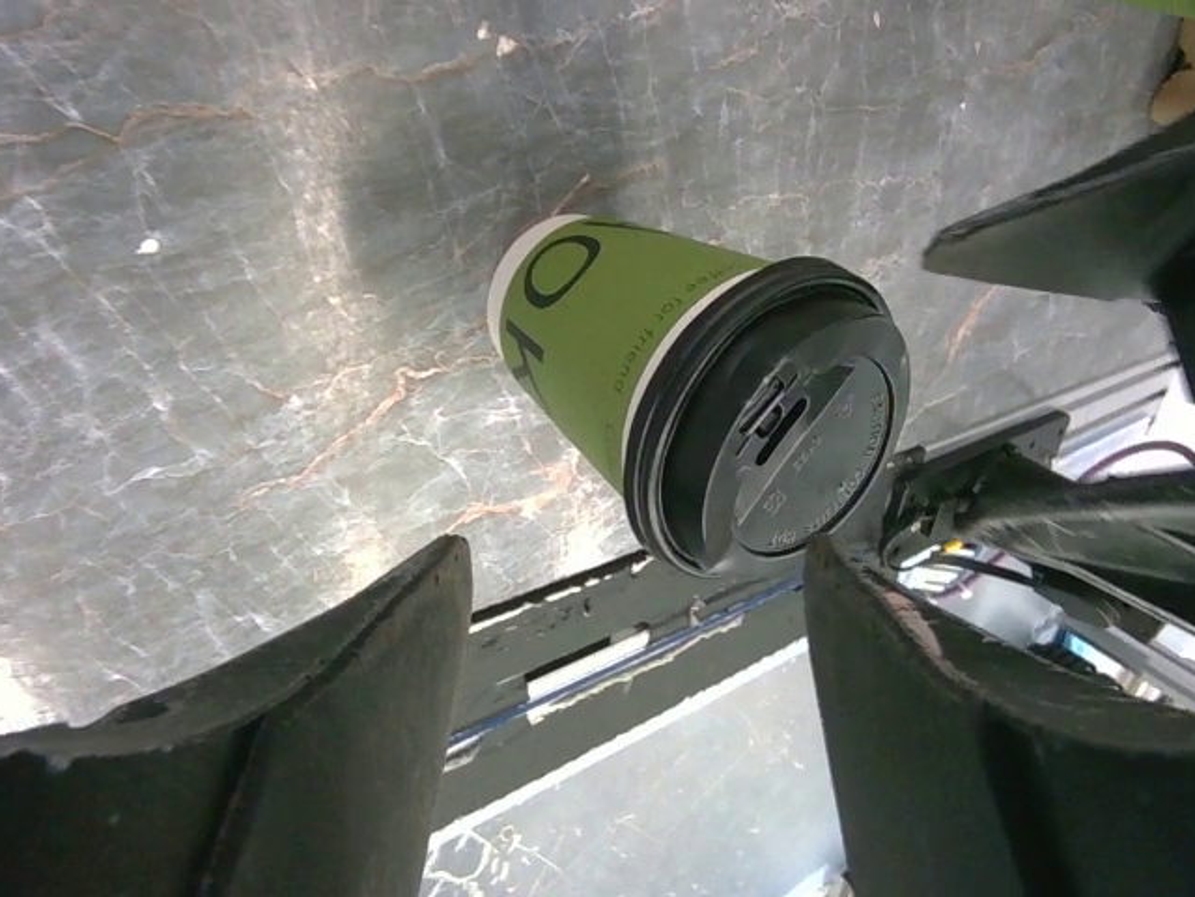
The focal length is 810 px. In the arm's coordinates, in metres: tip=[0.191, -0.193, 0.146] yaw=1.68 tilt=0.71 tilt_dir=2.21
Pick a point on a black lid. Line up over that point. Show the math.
Black lid: at (766, 428)
Where the gripper would land: (364, 322)
Gap right in the picture ≈ 0.055 m
Gap up in the picture ≈ -0.002 m
Picture right, in the arm's axes = (cos(yaw), sin(yaw)) = (cos(1.68), sin(1.68)) = (-0.109, 0.994)
Picture up, in the arm's axes = (-sin(yaw), cos(yaw)) = (-0.994, -0.109)
Move = gap right × picture right + gap up × picture up = 0.055 × (-0.109, 0.994) + (-0.002) × (-0.994, -0.109) = (-0.004, 0.055) m
New position = tip + move = (0.191, -0.193) + (-0.004, 0.055) = (0.187, -0.138) m
Distance to move = √((-0.004)² + 0.055²) = 0.055 m
Already lined up (within 0.02 m)? 0.055 ≥ 0.02, so no
